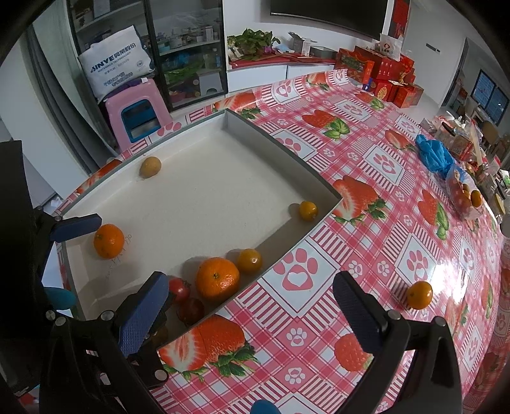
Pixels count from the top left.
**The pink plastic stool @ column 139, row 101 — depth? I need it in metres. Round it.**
0.75 metres

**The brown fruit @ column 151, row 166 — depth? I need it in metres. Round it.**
0.23 metres

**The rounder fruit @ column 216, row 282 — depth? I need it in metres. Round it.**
0.15 metres

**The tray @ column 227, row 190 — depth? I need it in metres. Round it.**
0.23 metres

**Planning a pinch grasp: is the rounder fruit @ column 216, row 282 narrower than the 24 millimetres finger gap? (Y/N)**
N

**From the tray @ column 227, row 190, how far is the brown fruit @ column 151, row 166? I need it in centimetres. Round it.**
11 centimetres

